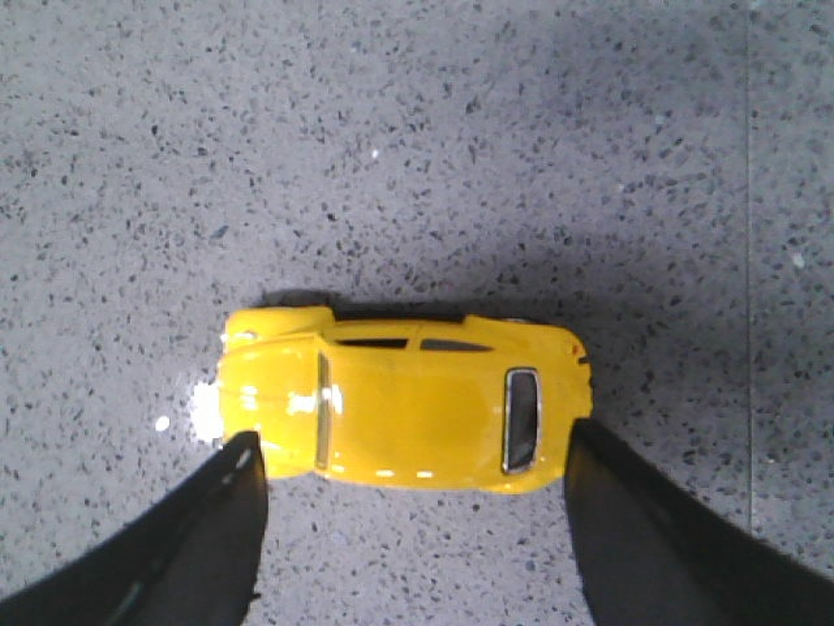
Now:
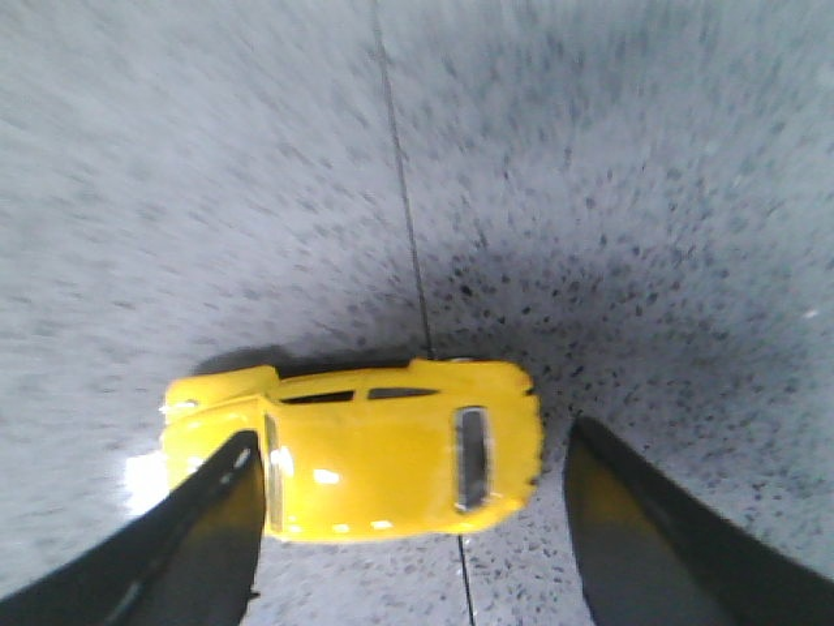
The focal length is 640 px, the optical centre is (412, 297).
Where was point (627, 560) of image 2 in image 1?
on the gripper
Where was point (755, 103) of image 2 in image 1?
out of view
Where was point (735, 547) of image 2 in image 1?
on the gripper
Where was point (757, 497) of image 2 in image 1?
out of view
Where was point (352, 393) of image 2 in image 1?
moved
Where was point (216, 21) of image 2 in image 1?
out of view
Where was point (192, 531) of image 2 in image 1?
on the gripper
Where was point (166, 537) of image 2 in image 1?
on the gripper
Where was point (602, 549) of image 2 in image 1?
on the gripper
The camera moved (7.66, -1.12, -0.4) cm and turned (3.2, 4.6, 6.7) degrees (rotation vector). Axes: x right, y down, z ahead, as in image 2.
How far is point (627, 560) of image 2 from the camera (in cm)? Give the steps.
Match in image 1: it moves with the camera, so can't triangulate
Estimated depth: about 8.8 cm
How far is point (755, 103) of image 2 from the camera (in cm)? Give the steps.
Match in image 1: out of view, so can't triangulate
Estimated depth: about 18.9 cm
